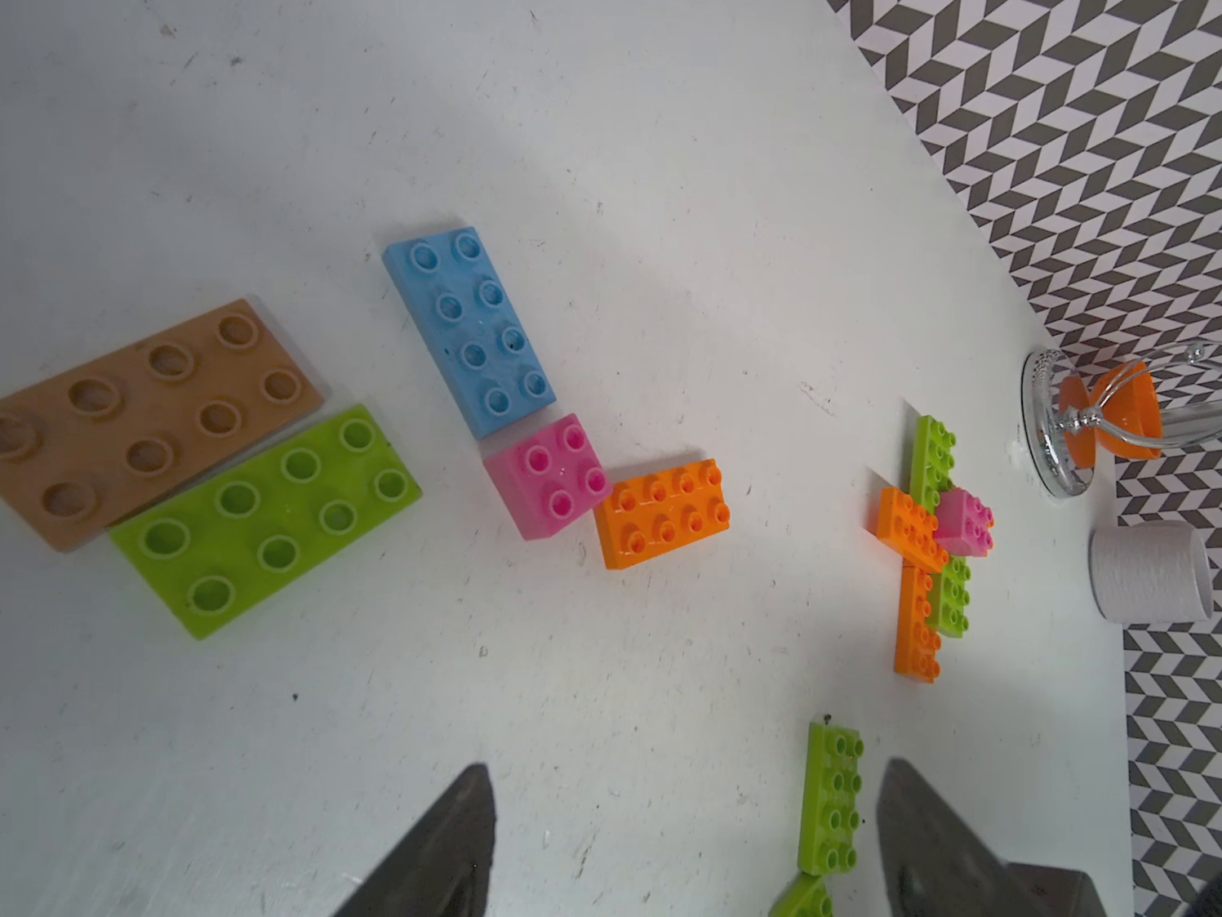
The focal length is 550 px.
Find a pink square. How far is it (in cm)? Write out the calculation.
Location: (547, 475)
Endpoints: (504, 504), (596, 456)
Size in the image = sqrt((596 - 504)^2 + (504 - 456)^2) = 104 px
Actual size ≈ 3.8 cm
Depth = focal length * actual size / size in the image = 550 * 3.8 / 104 = 20.1 cm
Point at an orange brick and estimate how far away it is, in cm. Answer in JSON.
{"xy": [666, 512], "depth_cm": 23.8}
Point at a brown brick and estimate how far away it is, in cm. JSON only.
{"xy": [126, 420], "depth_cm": 13.8}
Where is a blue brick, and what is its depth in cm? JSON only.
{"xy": [470, 331], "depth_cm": 19.6}
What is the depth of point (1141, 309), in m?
0.58
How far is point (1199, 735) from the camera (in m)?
0.61
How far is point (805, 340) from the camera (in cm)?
33.6
